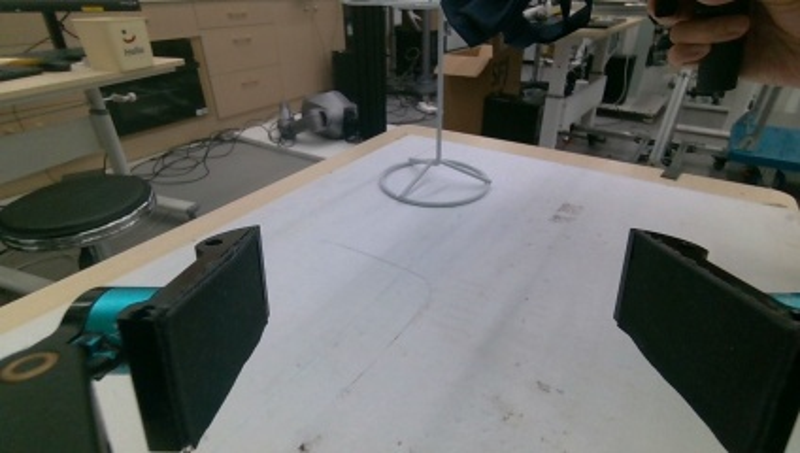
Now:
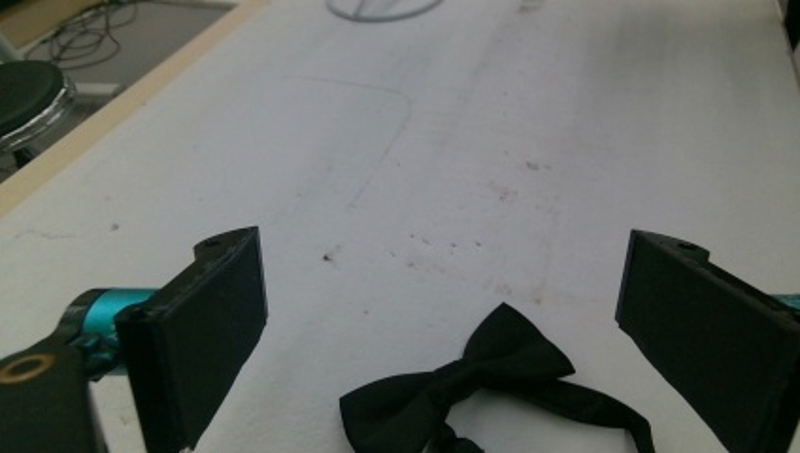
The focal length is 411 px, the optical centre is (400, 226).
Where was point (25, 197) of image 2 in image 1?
[55, 307]
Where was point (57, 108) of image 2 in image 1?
[134, 217]
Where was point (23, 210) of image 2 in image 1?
[45, 321]
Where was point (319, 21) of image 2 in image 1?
[369, 196]
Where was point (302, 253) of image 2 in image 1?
[280, 436]
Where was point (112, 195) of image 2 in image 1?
hidden
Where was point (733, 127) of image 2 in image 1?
hidden
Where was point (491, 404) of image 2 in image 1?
out of view
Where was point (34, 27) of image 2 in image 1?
[151, 148]
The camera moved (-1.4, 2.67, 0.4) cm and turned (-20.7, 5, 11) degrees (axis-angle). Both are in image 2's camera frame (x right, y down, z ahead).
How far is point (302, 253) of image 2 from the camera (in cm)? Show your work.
Match in image 1: (280, 436)
Lens distortion: small
With the camera's turn undone = (280, 436) rotated by (20.7, -5, -11) degrees = (282, 295)
Disparity in y = 295 − 253 = 42 px
Pixels from centre = 295 − 226 = 69 px
Depth = (focal length × move down − pixels from centre × move ahead) / disparity = (411 × 2.67 − 69 × 0.4) / 42 = (1097.37 − 27.6) / 42 = 1069.77 / 42 = 25.5 cm
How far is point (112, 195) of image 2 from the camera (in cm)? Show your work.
Match in image 1: hidden, so can't triangulate
Depth ≈ 29.8 cm
